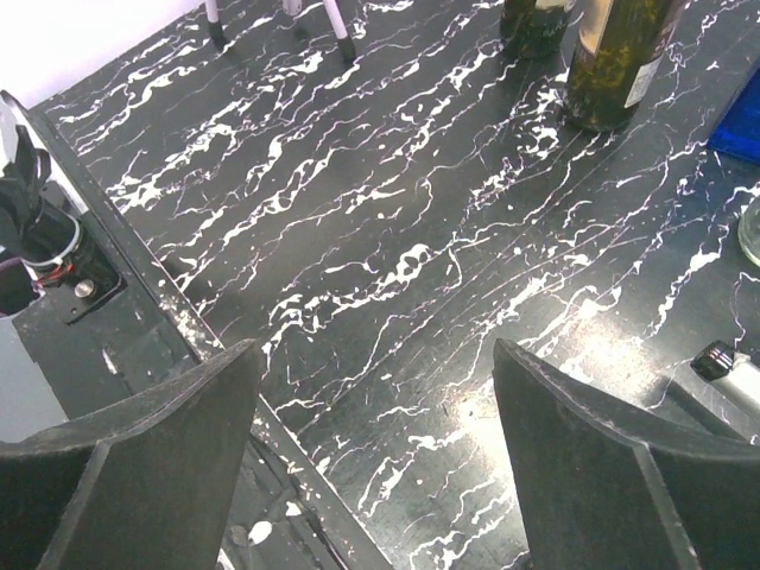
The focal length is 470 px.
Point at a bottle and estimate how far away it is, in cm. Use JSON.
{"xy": [626, 35], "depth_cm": 37.5}
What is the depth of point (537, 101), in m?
0.503
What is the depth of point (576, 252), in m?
0.419
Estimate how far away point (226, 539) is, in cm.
35.5
